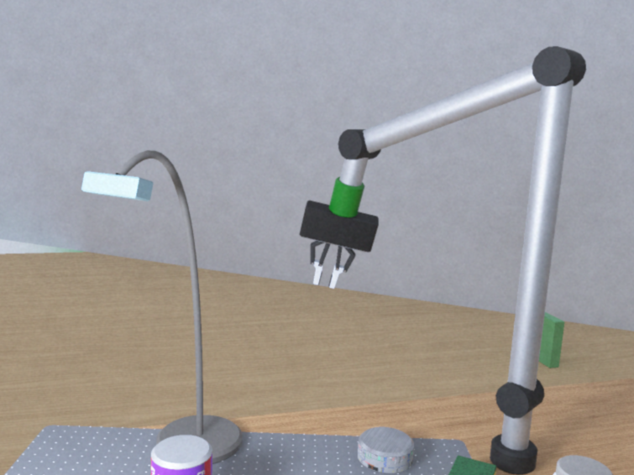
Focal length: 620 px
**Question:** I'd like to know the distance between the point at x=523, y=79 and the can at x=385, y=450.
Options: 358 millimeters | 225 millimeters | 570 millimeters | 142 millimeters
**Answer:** 570 millimeters

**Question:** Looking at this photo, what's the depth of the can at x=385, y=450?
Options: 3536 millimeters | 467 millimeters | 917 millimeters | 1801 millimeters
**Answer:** 917 millimeters

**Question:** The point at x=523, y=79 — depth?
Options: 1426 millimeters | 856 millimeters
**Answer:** 856 millimeters

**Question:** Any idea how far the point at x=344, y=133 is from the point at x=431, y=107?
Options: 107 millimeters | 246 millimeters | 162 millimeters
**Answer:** 162 millimeters

